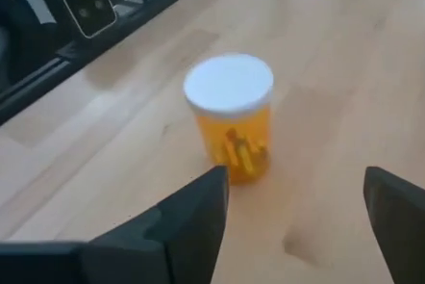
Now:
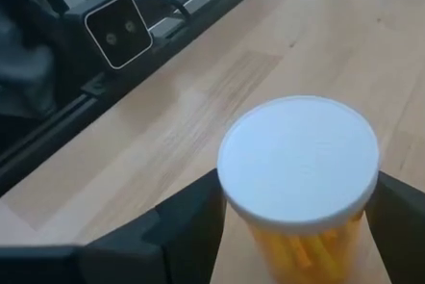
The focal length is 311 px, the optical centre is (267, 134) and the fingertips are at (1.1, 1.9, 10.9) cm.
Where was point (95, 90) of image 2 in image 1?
[68, 55]
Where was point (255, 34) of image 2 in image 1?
[202, 17]
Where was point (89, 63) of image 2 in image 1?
[59, 35]
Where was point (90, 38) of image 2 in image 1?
[67, 10]
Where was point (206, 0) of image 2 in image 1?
out of view
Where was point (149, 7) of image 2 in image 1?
out of view
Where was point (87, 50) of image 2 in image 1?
[63, 21]
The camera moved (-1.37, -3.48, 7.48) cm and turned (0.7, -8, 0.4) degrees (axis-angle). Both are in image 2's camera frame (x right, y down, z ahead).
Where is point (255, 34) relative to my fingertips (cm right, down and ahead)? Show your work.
In image 1: (202, 17)
Lens distortion: small
Corrected for the turn = (202, 17) rotated by (-0.7, 8, -0.4) degrees = (246, 24)
Parallax in y = 24 - 34 = -10 px
Pixels from centre = 24 - 134 = -110 px
Depth = (focal length * move down - pixels from centre * move ahead) / parallax = (311 * (-3.48) - (-110) * 7.48) / (-10) = (-1082.28 - (-822.8)) / (-10) = -259.48 / (-10) = 25.9 cm
Right of the camera = (x - centre x) * depth / focal length = (255 - 267) * 25.9 / 311 = -1.0 cm
Down from the camera = (y - centre y) * depth / focal length = (34 - 134) * 25.9 / 311 = -8.3 cm
From the fingertips = (right, down, depth) - fingertips = (-1.0, -8.3, 25.9) - (1.1, 1.9, 10.9) = (-2.1, -10.2, 15.0) cm
Would the fingertips close on that exact spot? no
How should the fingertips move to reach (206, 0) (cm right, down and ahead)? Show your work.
In image 1: out of view, so can't triangulate
Estimated depth ~ 29.9 cm
Right of the camera = (x - centre x) * depth / focal length = (206 - 267) * 29.9 / 311 = -5.9 cm
Down from the camera = (y - centre y) * depth / focal length = (0 - 134) * 29.9 / 311 = -12.9 cm
From the fingertips = (right, down, depth) - fingertips = (-5.9, -12.9, 29.9) - (1.1, 1.9, 10.9) = (-7.0, -14.8, 19.0) cm
Would the fingertips close on that exact spot? no
